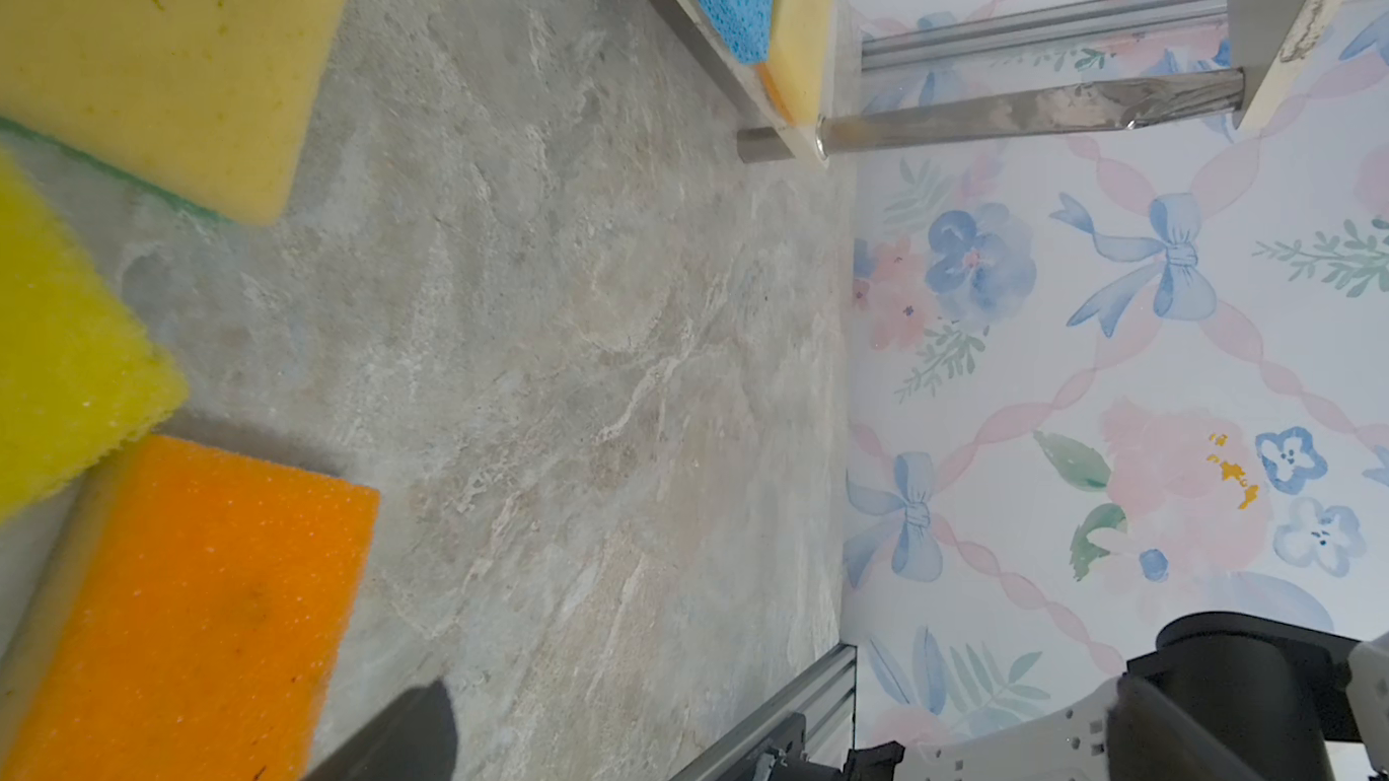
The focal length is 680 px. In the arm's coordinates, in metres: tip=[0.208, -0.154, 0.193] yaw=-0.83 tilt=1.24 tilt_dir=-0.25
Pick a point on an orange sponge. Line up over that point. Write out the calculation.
Orange sponge: at (168, 655)
Spot straight below the gripper: (96, 597)
Offset right in the image ≈ 0.014 m
Offset up in the image ≈ -0.017 m
Image right, in the arm's axes = (cos(yaw), sin(yaw)) = (cos(-0.83), sin(-0.83)) = (0.675, -0.738)
Image up, in the arm's axes = (-sin(yaw), cos(yaw)) = (0.738, 0.675)
Move = offset right × image right + offset up × image up = 0.014 × (0.675, -0.738) + (-0.017) × (0.738, 0.675) = (-0.003, -0.022) m
New position = tip + move = (0.208, -0.154) + (-0.003, -0.022) = (0.205, -0.176) m
Length of the move = √((-0.003)² + (-0.022)²) = 0.022 m
Lined up to begin with (within 0.02 m)? 0.022 ≥ 0.02, so no
